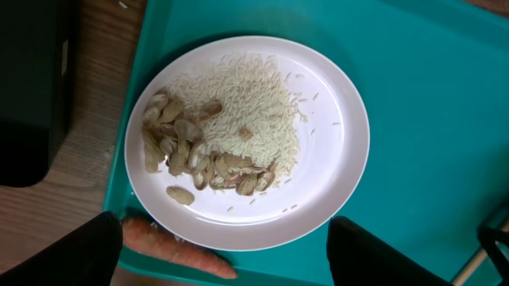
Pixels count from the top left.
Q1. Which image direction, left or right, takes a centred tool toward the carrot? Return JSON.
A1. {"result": "left"}

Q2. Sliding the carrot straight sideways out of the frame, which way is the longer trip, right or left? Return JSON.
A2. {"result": "right"}

